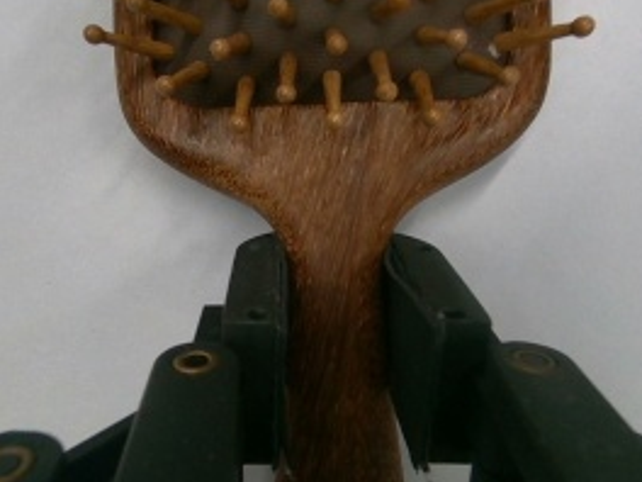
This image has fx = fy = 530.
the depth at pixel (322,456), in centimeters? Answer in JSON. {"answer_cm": 9}
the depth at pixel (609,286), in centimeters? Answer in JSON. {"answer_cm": 11}
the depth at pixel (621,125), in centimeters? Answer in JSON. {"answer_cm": 12}
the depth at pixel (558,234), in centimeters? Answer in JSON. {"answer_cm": 11}
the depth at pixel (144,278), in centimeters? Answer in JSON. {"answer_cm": 11}
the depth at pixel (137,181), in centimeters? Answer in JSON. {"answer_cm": 11}
